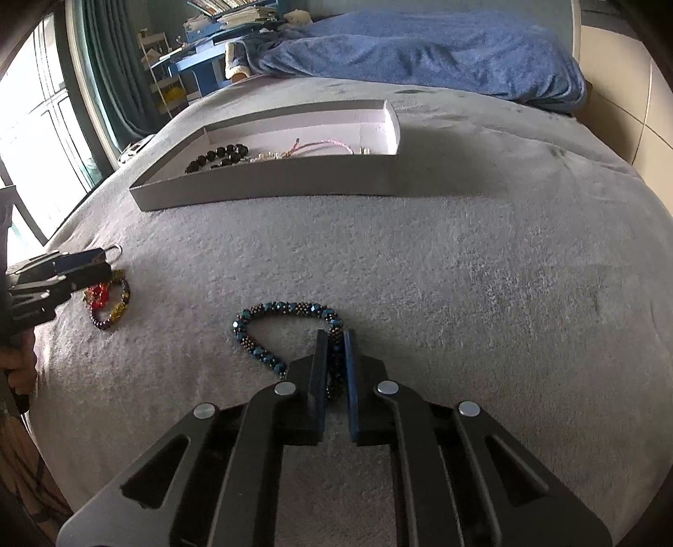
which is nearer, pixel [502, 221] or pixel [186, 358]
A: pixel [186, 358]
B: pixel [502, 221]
A: pixel [186, 358]
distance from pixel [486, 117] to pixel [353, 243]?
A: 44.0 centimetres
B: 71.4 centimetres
A: 44.0 centimetres
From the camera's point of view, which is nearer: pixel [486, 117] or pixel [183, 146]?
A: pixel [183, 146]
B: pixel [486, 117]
A: pixel [183, 146]
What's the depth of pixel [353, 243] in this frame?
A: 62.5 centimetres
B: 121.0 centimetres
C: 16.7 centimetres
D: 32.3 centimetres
C: 16.7 centimetres
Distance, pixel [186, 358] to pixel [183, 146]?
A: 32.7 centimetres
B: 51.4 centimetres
A: 32.7 centimetres
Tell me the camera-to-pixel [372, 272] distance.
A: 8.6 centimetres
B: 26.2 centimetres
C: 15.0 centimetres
C: 15.0 centimetres
